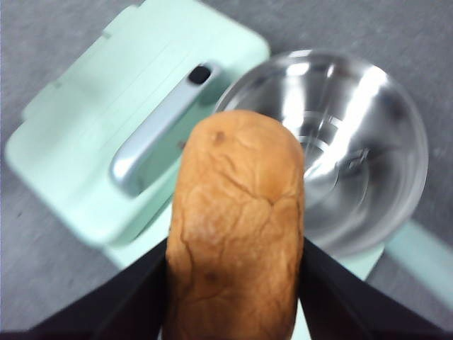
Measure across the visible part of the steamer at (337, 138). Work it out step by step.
Physical span ≈ 14.6 cm
Endpoints: (277, 55), (399, 224)
Span in pixels = sqrt((399 - 277)^2 + (224 - 55)^2) = 208 px
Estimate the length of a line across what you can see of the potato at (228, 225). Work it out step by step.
Physical span ≈ 4.4 cm
Endpoints: (170, 223), (302, 229)
Span in pixels = sqrt((302 - 170)^2 + (229 - 223)^2) = 132 px
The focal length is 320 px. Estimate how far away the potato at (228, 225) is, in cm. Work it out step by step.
Depth = focal length * physical span / span in pixels = 320 * 4.4 / 132 = 10.7 cm
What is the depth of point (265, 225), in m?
0.099
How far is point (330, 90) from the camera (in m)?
0.251
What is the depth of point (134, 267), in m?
0.095
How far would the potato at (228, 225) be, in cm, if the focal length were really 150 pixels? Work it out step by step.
Depth = focal length * physical span / span in pixels = 150 * 4.4 / 132 = 5.0 cm
